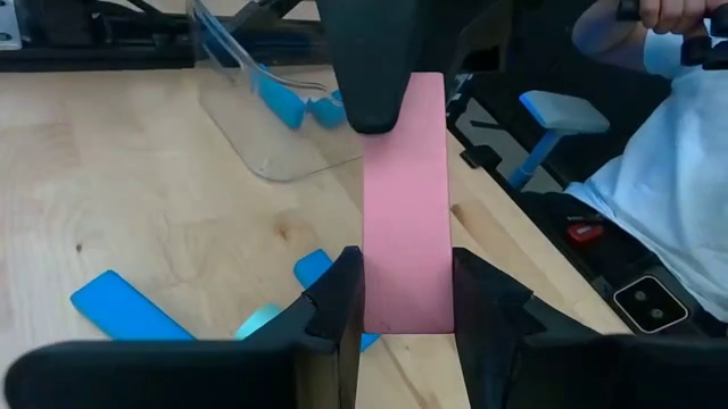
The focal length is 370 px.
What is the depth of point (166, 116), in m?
0.33
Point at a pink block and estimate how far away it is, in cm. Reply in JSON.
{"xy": [407, 248], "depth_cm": 9.9}
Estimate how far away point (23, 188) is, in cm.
24.5
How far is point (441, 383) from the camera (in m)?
0.25
